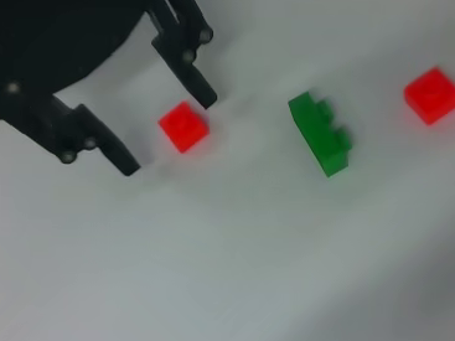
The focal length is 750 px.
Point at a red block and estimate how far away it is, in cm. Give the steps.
Pixel: (434, 94)
Opposite edges: (420, 78), (446, 115)
Span in pixels = √((446 − 420)² + (115 − 78)²) = 45 px
Physical span ≈ 1.7 cm
Depth = focal length × physical span / span in pixels = 750 × 1.7 / 45 = 28.3 cm
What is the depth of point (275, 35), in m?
0.34
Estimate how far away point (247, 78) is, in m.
0.33
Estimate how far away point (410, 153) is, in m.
0.30
